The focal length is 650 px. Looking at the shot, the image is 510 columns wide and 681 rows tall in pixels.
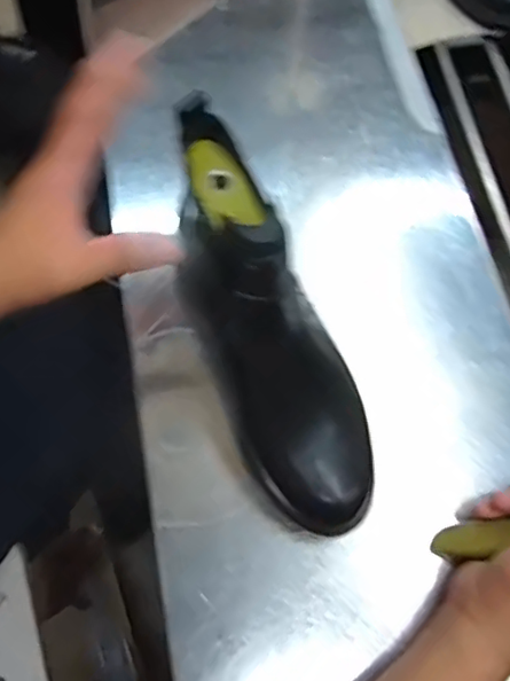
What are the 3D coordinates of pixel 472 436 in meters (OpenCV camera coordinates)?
(0.161, 0.069, 0.481)

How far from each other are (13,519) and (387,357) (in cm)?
34.6

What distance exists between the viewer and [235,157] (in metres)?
0.395

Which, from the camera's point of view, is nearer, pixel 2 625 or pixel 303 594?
pixel 303 594

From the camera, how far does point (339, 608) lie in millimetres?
444

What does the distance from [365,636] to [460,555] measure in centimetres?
8.2

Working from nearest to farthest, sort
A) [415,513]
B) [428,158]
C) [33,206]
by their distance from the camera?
[33,206] < [415,513] < [428,158]

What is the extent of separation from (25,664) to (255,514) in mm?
264

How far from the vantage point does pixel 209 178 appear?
388mm

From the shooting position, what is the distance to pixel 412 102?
0.586m

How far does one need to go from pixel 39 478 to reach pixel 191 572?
0.194m

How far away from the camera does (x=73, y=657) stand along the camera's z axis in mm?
823

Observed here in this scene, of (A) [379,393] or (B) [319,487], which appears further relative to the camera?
(A) [379,393]

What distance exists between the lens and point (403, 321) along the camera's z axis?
0.518 m

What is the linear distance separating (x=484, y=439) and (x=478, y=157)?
308 millimetres

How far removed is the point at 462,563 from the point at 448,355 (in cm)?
15.1

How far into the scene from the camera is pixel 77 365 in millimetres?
546

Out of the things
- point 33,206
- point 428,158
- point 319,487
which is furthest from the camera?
point 428,158

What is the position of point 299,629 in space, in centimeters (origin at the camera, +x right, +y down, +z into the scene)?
(3.0, 18.8, 43.9)

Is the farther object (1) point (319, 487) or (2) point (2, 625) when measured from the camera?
(2) point (2, 625)

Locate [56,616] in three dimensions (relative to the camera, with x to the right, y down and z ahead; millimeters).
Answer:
(-243, 336, 827)

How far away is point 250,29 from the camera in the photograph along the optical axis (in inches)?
24.56

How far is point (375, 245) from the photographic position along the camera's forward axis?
0.538 meters
